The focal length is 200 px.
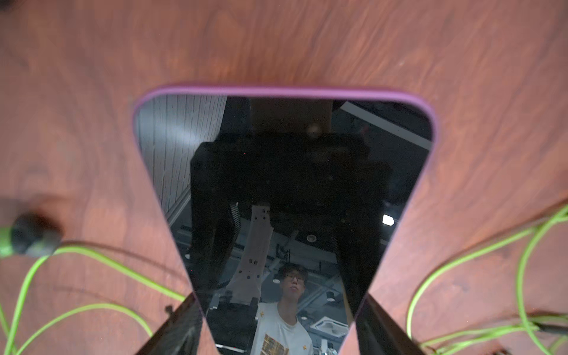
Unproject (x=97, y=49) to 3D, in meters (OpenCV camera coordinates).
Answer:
(-0.062, -0.042, 0.067)

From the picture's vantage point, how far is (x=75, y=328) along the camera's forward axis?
14.4cm

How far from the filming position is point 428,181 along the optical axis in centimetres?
9.9

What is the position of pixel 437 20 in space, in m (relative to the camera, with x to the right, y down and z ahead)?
(0.054, -0.052, 0.068)

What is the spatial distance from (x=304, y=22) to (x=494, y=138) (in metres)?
0.097

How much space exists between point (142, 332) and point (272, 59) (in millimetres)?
197

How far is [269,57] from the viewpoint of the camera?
70 mm

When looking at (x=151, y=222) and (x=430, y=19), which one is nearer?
(x=430, y=19)

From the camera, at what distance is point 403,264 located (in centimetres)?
12.8

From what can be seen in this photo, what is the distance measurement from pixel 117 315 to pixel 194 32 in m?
0.175

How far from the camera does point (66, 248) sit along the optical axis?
10.8cm

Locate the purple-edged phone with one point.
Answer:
(276, 184)

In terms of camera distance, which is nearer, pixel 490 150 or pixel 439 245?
pixel 490 150

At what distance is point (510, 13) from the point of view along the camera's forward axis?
6.8 centimetres

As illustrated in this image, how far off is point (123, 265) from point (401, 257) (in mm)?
167

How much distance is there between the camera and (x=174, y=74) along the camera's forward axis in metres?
0.072

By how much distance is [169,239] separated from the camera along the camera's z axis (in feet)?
0.355
